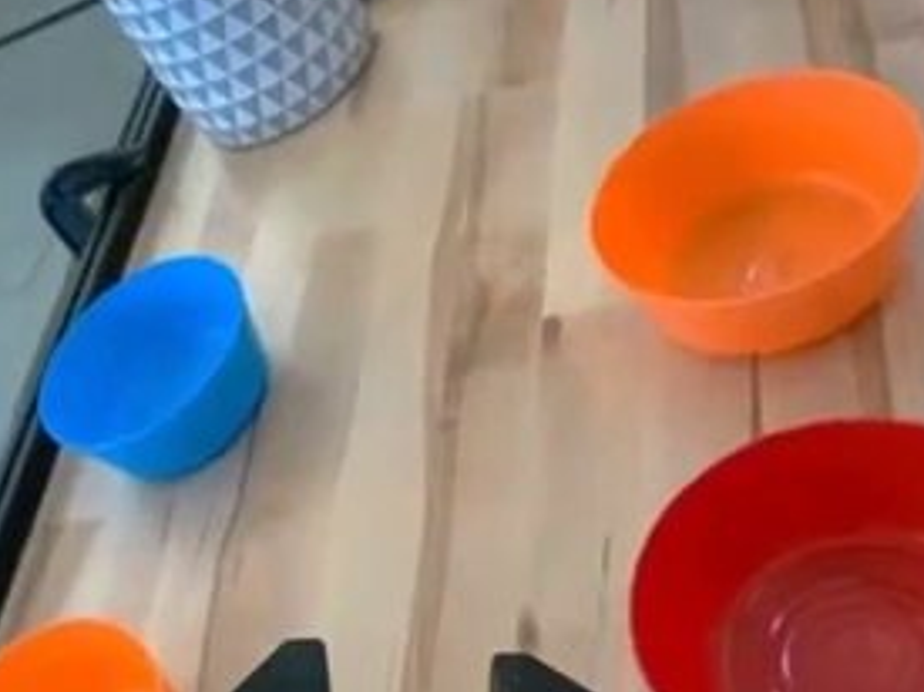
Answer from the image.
Does the small round blue plastic bowl at [166, 361] fall inside the right half of the frame? Answer: no
Which side edge of the image, left or right, would the orange bowl at [757, 193] reach first if pushed sideways along the shortest route out? Answer: right
